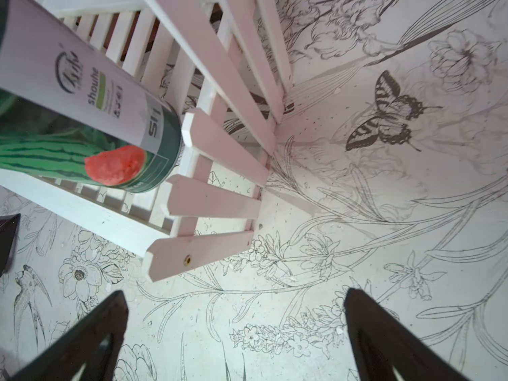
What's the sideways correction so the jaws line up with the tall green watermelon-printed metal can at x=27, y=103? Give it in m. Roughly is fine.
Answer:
Approximately 0.08 meters to the left.
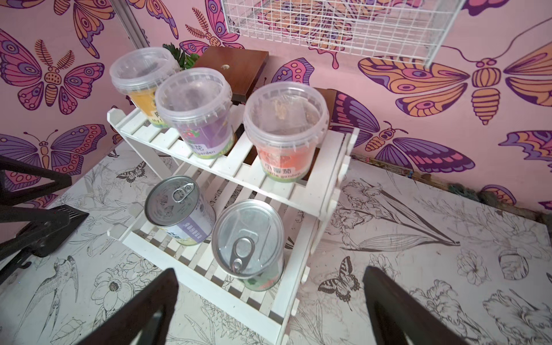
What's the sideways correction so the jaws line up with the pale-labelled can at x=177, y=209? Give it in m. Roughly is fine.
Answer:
Approximately 0.13 meters to the left.
